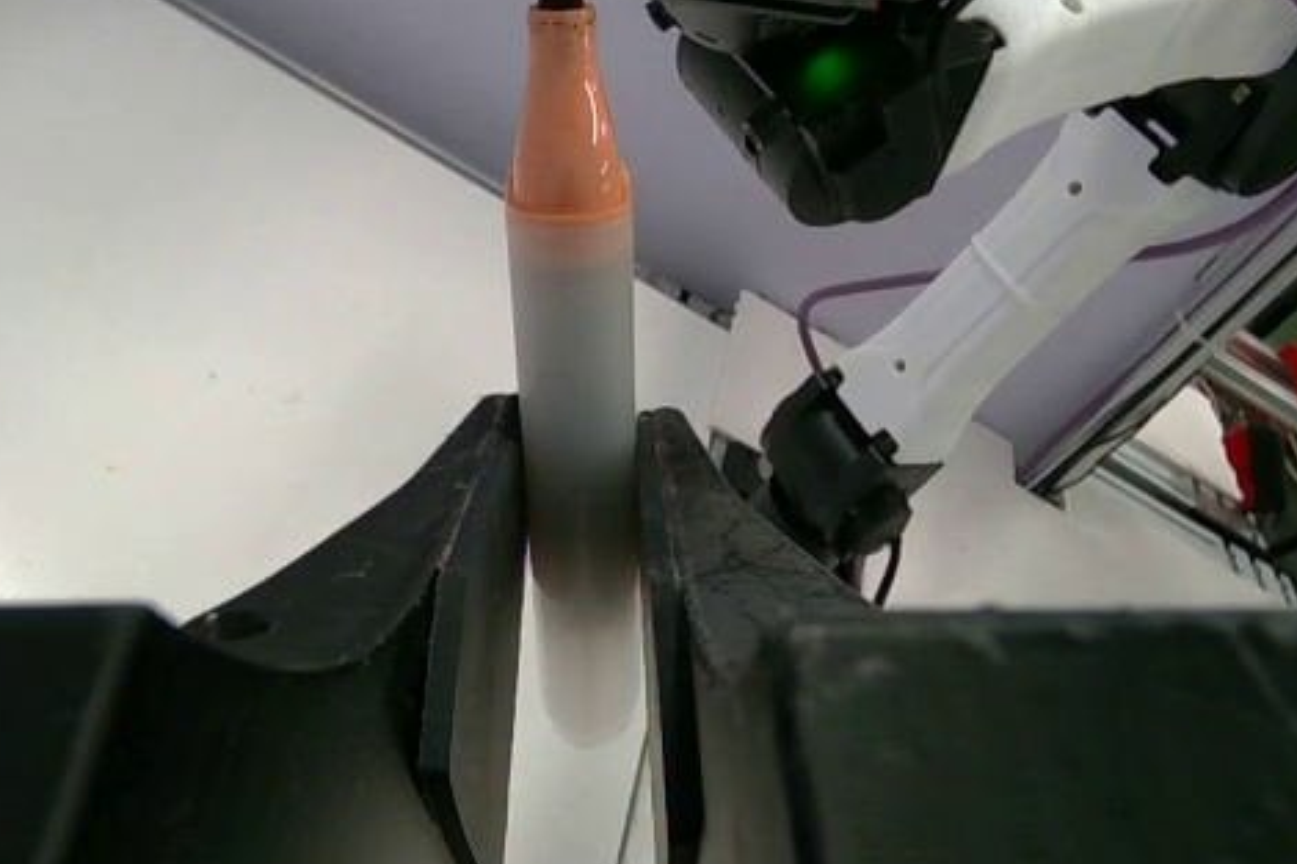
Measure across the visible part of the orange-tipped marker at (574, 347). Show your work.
Real span ≈ 1.4 cm
Opposite edges: (518, 350), (634, 345)
Span in the image = sqrt((634 - 518)^2 + (350 - 345)^2) = 116 px
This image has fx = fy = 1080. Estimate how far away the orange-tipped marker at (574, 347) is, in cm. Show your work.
Depth = focal length * real span / span in the image = 1080 * 1.4 / 116 = 13.0 cm
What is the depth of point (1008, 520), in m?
0.85
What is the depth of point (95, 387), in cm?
52.9
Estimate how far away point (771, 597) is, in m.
0.08
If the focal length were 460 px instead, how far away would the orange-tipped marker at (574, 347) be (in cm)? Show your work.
Depth = focal length * real span / span in the image = 460 * 1.4 / 116 = 5.6 cm
